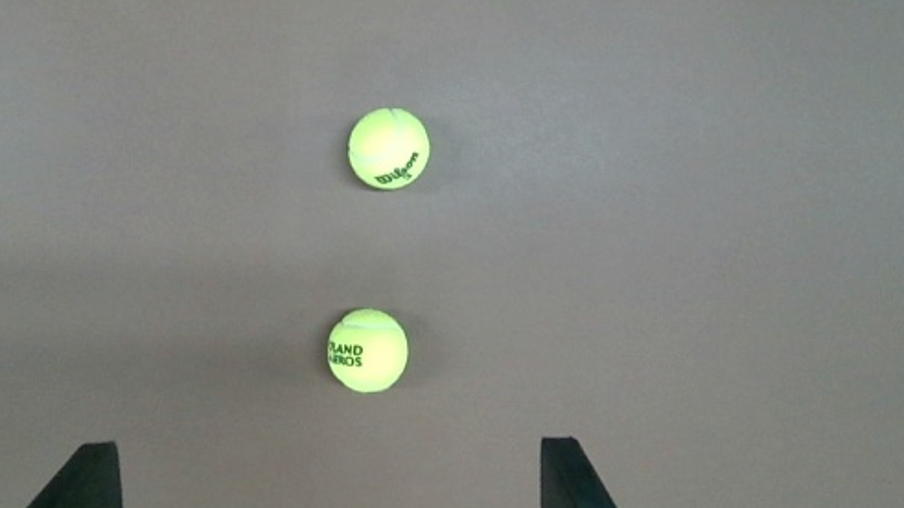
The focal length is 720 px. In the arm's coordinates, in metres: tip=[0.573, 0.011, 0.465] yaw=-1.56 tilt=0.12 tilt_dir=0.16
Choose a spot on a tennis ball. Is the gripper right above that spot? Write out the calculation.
Tennis ball: at (367, 341)
Where the gripper would land: (371, 261)
Gap right in the picture ≈ -0.003 m
Gap up in the picture ≈ -0.059 m
Picture right, in the arm's axes = (cos(yaw), sin(yaw)) = (cos(-1.56), sin(-1.56)) = (0.011, -1.000)
Picture up, in the arm's axes = (-sin(yaw), cos(yaw)) = (1.000, 0.011)
Move = gap right * picture right + gap up * picture up = -0.003 * (0.011, -1.000) + (-0.059) * (1.000, 0.011) = (-0.059, 0.002) m
New position = tip + move = (0.573, 0.011) + (-0.059, 0.002) = (0.514, 0.013) m
Length of the move = sqrt((-0.059)^2 + 0.002^2) = 0.059 m
Lined up (within 0.02 m)? 0.059 >= 0.02, so no
